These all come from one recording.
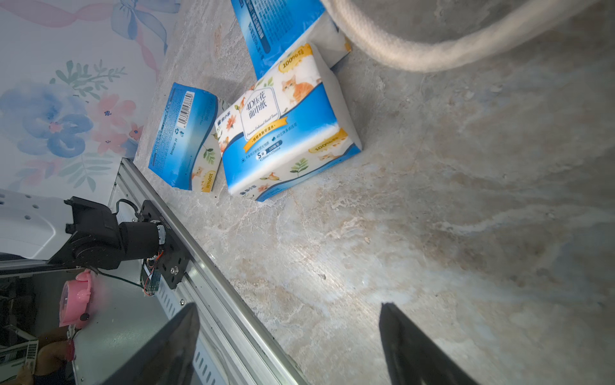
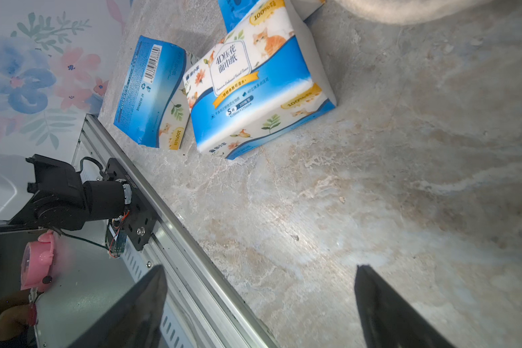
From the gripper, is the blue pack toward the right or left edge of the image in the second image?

Left

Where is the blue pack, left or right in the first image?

Left

